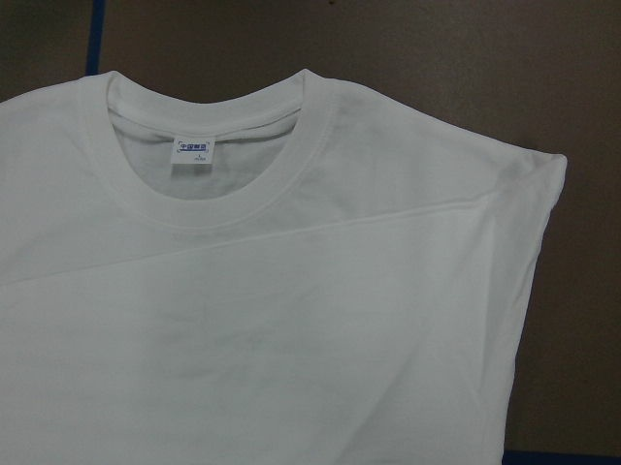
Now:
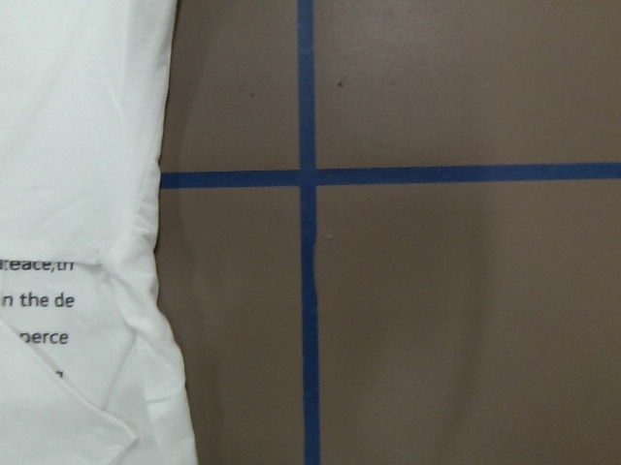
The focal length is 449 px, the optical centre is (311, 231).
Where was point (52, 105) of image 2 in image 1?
[406, 385]
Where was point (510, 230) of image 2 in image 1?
out of view
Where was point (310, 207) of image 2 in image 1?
out of view
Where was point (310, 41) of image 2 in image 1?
out of view
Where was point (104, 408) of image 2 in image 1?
out of view
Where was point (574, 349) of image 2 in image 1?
out of view
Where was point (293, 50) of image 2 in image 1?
out of view
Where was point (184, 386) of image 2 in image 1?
out of view
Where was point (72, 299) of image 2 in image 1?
out of view
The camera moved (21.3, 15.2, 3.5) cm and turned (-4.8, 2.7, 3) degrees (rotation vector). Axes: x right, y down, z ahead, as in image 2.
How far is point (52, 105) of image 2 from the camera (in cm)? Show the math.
In image 1: (406, 385)
Lens distortion: small
Corrected for the turn = (406, 385) rotated by (4.8, -2.7, -3) degrees = (389, 338)
Disparity in x = 389 - 52 = 337 px
Pixels from centre = 389 - 311 = 78 px
Depth = (focal length * move right - pixels from centre * move ahead) / disparity = (449 * 21.3 - 78 * 3.5) / 337 = (9563.7 - 273) / 337 = 9290.7 / 337 = 27.6 cm
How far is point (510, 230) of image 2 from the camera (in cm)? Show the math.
In image 1: out of view, so can't triangulate
Estimated depth ≈ 26.7 cm
